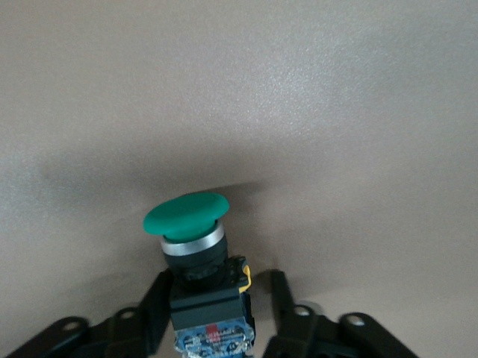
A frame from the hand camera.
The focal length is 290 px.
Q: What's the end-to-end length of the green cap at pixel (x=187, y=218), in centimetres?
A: 3.9 centimetres
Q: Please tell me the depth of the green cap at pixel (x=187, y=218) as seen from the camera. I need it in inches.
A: 5.1 inches
